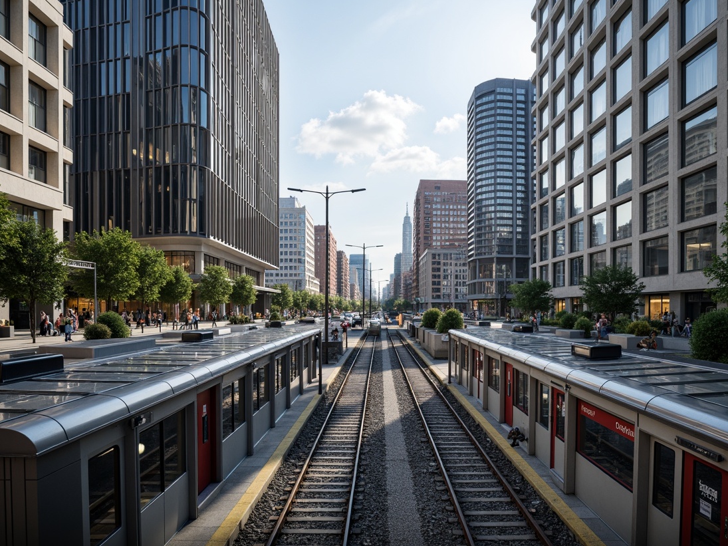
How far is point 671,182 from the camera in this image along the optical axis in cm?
3577

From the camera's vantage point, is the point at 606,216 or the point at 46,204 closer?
the point at 46,204

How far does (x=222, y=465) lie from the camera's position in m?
10.00

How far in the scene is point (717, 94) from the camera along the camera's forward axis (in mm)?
31122

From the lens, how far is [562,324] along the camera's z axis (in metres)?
31.6

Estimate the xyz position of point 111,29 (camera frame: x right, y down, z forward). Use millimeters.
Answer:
(-33554, -32309, 60044)

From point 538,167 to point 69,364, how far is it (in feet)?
208

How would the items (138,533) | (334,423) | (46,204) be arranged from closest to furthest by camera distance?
(138,533), (334,423), (46,204)

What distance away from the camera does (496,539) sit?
26.8 ft

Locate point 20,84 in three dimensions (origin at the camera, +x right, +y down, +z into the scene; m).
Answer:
(-21.95, -12.05, 28.90)

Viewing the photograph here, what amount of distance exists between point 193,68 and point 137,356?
56622mm

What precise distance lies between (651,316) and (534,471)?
36060 mm

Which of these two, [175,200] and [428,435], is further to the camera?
[175,200]

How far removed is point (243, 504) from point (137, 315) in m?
52.0

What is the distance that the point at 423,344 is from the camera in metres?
41.7

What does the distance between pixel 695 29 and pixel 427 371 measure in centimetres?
3231

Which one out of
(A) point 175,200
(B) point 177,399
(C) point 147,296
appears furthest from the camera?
(A) point 175,200

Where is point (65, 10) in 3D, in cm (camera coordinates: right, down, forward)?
(-4076, -3575, 6171)

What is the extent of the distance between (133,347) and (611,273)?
3358 centimetres

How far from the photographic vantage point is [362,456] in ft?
42.0

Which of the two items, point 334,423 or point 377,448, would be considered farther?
point 334,423

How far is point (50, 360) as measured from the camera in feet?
24.0

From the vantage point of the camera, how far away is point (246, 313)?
245 feet
